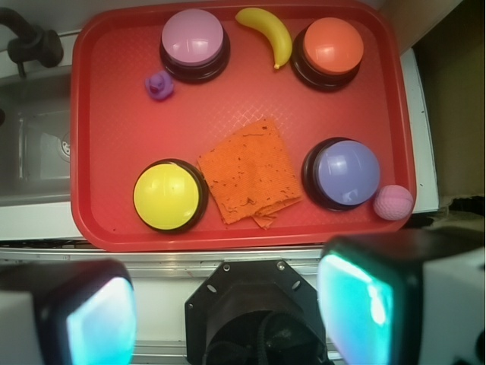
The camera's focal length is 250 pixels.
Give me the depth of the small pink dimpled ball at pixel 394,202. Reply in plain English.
Judging by eye, the small pink dimpled ball at pixel 394,202 is 265 mm from the camera.

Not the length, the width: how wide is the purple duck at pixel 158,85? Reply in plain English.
From the image, the width of the purple duck at pixel 158,85 is estimated at 34 mm.

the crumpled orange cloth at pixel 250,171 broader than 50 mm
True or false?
True.

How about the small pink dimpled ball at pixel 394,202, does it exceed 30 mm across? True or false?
True.

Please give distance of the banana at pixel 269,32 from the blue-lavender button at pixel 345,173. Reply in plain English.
A straight line from the banana at pixel 269,32 to the blue-lavender button at pixel 345,173 would be 191 mm long.

